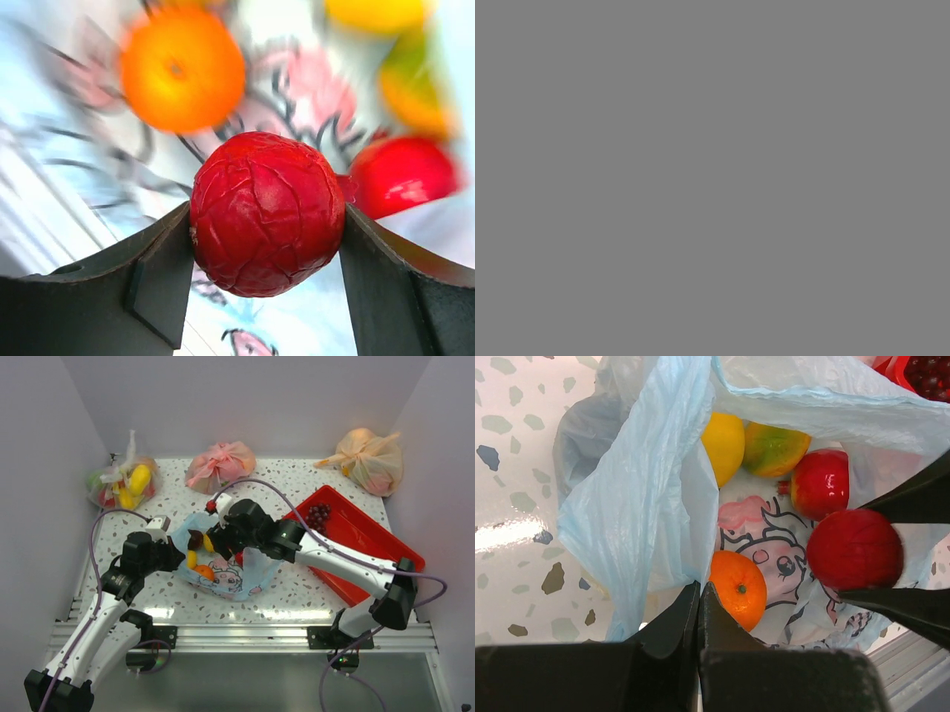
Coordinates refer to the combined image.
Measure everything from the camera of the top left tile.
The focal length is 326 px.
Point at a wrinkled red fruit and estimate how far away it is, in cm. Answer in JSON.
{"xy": [265, 212], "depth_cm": 10.9}
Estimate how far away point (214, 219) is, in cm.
11.3
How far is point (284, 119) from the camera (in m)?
0.241
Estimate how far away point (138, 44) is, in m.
0.170
